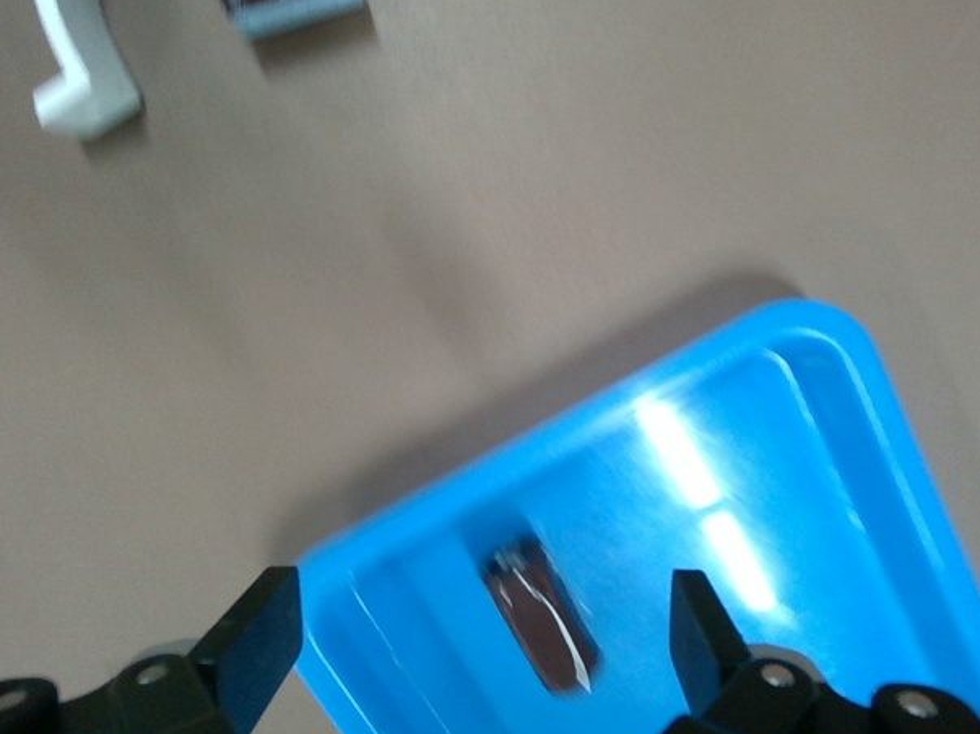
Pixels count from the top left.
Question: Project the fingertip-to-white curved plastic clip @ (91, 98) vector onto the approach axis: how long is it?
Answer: The white curved plastic clip @ (91, 98) is 67 millimeters ahead.

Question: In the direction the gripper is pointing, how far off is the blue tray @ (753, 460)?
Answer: That'd be 117 millimeters.

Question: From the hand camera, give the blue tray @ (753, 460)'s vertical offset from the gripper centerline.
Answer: Nudge it 10 millimeters up.

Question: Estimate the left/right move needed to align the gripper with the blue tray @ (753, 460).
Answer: 112 millimeters to the right to line up with the blue tray @ (753, 460).

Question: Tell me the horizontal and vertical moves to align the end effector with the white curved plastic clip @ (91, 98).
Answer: Go 141 millimeters to the left and 151 millimeters up.

